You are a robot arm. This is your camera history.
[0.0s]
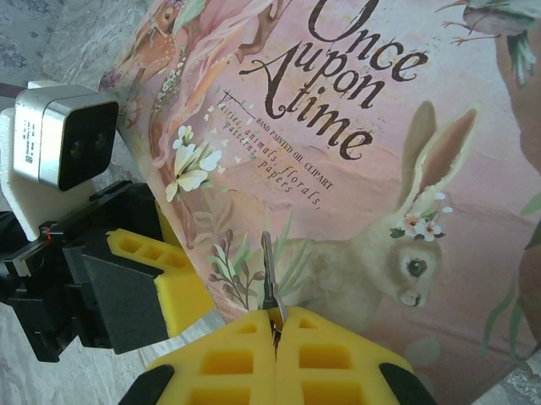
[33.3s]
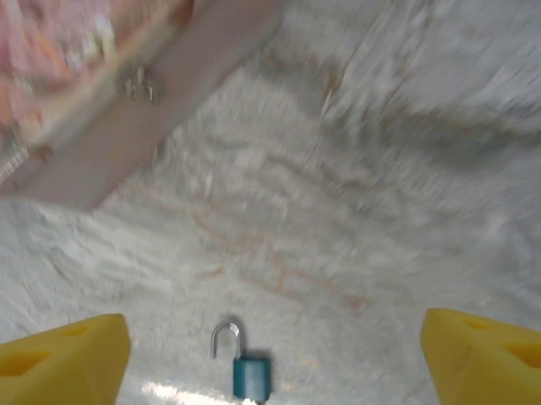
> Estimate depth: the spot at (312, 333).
21.8 cm.
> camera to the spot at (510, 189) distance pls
20.5 cm.
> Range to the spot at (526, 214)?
20.1 cm.
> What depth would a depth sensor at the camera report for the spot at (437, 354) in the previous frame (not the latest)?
7.5 cm.
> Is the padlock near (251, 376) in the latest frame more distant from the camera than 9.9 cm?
Yes.
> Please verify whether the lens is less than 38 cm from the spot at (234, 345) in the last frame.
Yes.
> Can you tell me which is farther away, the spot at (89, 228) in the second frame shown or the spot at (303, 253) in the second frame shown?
The spot at (89, 228) in the second frame shown.
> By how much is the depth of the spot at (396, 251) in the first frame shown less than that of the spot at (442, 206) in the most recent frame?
12.8 cm.
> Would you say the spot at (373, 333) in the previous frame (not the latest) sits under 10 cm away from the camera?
Yes.
